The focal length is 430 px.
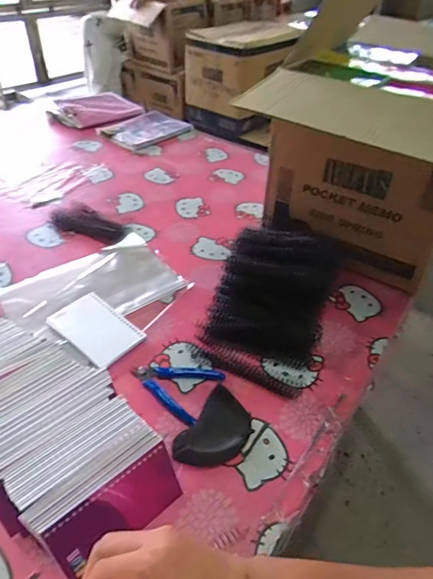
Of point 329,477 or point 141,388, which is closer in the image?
point 141,388

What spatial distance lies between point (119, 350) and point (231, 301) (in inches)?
6.92

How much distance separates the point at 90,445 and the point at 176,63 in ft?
7.166

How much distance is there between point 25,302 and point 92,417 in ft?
1.004

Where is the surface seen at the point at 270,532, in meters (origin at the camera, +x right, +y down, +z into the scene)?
(0.055, 0.249, 0.435)

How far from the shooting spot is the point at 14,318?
651 millimetres

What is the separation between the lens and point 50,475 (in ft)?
1.310

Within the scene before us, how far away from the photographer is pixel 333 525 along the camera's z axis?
1.204 m

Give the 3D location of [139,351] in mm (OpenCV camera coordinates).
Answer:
(-109, 88, 607)

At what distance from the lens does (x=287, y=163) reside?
69.6 centimetres

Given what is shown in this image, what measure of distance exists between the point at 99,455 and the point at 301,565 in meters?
0.208

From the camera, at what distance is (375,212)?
26.16 inches

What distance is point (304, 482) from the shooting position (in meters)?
0.473

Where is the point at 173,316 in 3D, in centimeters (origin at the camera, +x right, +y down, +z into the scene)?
(-6.6, 4.1, 66.2)

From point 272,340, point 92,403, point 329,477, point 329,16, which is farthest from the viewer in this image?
point 329,477

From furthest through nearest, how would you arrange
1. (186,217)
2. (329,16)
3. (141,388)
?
(186,217) > (329,16) > (141,388)

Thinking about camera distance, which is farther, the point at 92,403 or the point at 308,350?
the point at 308,350

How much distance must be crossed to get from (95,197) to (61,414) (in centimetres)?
58.1

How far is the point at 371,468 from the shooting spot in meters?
1.348

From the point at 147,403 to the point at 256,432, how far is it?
5.60 inches

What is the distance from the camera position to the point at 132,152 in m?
1.096

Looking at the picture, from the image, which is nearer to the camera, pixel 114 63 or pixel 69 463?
pixel 69 463

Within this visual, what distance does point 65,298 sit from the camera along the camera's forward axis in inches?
26.75
